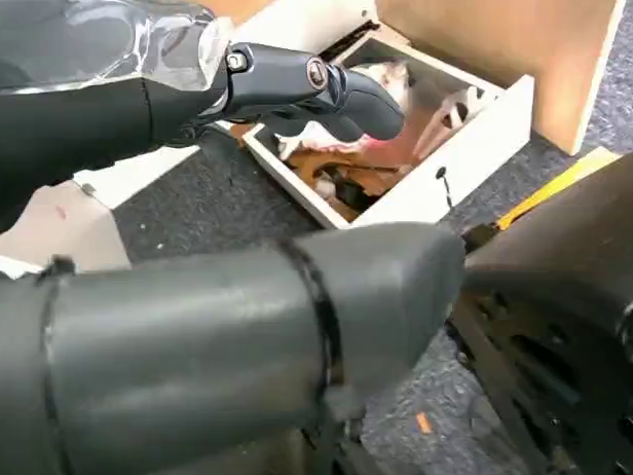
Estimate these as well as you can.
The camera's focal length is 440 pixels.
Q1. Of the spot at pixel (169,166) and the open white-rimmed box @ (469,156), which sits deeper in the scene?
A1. The spot at pixel (169,166)

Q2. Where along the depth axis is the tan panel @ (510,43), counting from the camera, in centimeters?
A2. About 72.3 cm

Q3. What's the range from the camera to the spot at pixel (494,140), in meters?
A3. About 0.737 m

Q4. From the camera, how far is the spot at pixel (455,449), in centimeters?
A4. About 60.5 cm

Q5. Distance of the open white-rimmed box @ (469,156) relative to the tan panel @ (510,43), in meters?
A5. About 0.196 m

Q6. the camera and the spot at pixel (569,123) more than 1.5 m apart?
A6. No

